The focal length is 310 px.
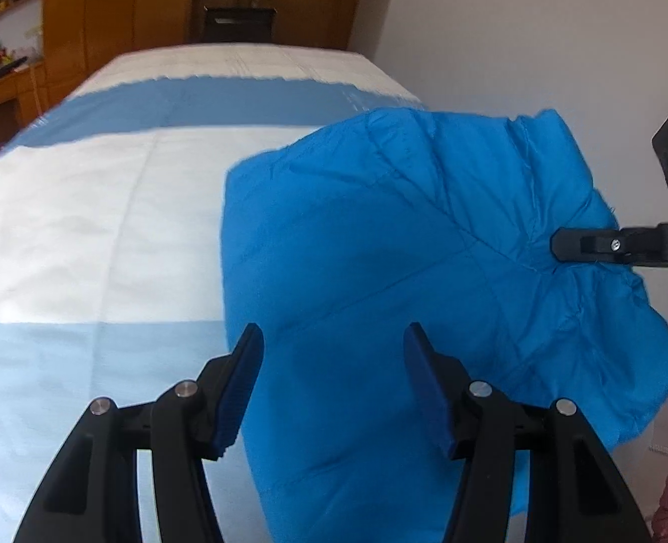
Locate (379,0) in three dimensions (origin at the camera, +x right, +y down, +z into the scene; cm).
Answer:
(34.8, -201.2, 160.6)

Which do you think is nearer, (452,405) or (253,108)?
(452,405)

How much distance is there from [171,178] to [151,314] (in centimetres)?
19.0

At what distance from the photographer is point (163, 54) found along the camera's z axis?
0.708m

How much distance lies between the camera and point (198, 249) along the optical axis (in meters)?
0.266

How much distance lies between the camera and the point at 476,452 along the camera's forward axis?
54 millimetres

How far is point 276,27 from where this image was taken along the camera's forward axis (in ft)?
6.342

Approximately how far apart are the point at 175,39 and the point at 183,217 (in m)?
1.924

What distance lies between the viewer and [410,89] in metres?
1.562

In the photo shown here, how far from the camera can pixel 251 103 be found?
0.502m

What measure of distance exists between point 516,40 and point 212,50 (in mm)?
1150

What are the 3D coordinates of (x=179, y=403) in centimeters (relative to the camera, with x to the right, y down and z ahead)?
(-4.0, 3.5, 6.7)

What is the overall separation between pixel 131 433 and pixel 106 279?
0.220 m

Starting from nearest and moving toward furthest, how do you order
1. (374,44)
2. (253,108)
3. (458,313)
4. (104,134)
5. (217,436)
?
(217,436) < (458,313) < (104,134) < (253,108) < (374,44)

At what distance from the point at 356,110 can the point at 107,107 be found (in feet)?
1.721

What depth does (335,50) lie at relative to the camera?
2.263m

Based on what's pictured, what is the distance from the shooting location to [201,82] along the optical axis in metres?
0.548

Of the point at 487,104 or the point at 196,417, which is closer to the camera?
the point at 196,417

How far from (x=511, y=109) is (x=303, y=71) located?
826 millimetres

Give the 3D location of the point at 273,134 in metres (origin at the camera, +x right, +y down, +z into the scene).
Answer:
(-0.093, -0.210, 0.431)

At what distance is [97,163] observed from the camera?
0.314 meters

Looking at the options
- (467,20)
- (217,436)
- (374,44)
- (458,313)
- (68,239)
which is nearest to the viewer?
(217,436)

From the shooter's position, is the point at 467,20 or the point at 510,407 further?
the point at 467,20
